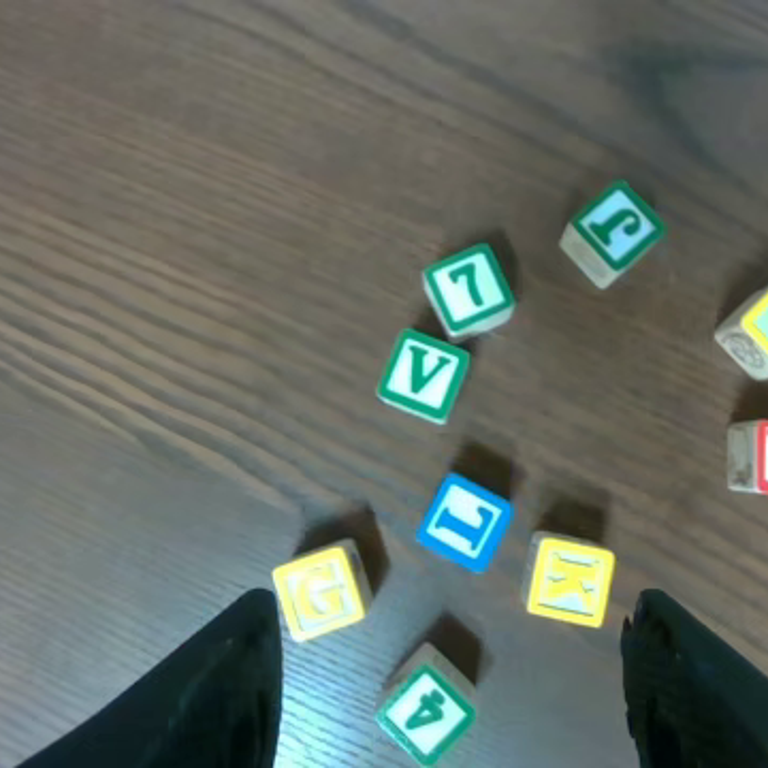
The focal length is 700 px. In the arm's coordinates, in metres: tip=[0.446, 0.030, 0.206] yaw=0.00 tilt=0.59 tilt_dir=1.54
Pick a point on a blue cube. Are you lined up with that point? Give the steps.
Blue cube: at (464, 530)
Going straight down, the gripper lands at: (434, 533)
Offset right in the image ≈ 0.012 m
Offset up in the image ≈ 0.001 m
Image right, in the arm's axes = (cos(yaw), sin(yaw)) = (cos(0.00), sin(0.00)) = (1.000, 0.000)
Image up, in the arm's axes = (-sin(yaw), cos(yaw)) = (0.000, 1.000)
Move = offset right × image right + offset up × image up = 0.012 × (1.000, 0.000) + 0.001 × (0.000, 1.000) = (0.012, 0.001) m
New position = tip + move = (0.446, 0.030) + (0.012, 0.001) = (0.458, 0.031) m
Length of the move = √(0.012² + 0.001²) = 0.012 m
Lined up (within 0.02 m)? 0.012 < 0.02, so yes
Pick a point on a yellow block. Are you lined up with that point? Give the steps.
Yellow block: at (321, 585)
Going straight down, the gripper lands at: (434, 533)
Offset right in the image ≈ -0.044 m
Offset up in the image ≈ -0.021 m
Image right, in the arm's axes = (cos(yaw), sin(yaw)) = (cos(0.00), sin(0.00)) = (1.000, 0.000)
Image up, in the arm's axes = (-sin(yaw), cos(yaw)) = (0.000, 1.000)
Move = offset right × image right + offset up × image up = -0.044 × (1.000, 0.000) + (-0.021) × (0.000, 1.000) = (-0.044, -0.021) m
New position = tip + move = (0.446, 0.030) + (-0.044, -0.021) = (0.402, 0.009) m
Length of the move = √((-0.044)² + (-0.021)²) = 0.049 m
Lined up (within 0.02 m)? 0.049 ≥ 0.02, so no
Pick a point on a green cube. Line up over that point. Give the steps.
Green cube: at (429, 363)
Going straight down, the gripper lands at: (434, 533)
Offset right in the image ≈ -0.003 m
Offset up in the image ≈ 0.067 m
Image right, in the arm's axes = (cos(yaw), sin(yaw)) = (cos(0.00), sin(0.00)) = (1.000, 0.000)
Image up, in the arm's axes = (-sin(yaw), cos(yaw)) = (0.000, 1.000)
Move = offset right × image right + offset up × image up = -0.003 × (1.000, 0.000) + 0.067 × (0.000, 1.000) = (-0.003, 0.067) m
New position = tip + move = (0.446, 0.030) + (-0.003, 0.067) = (0.443, 0.097) m
Length of the move = √((-0.003)² + 0.067²) = 0.067 m
Already lined up (within 0.02 m)? 0.067 ≥ 0.02, so no
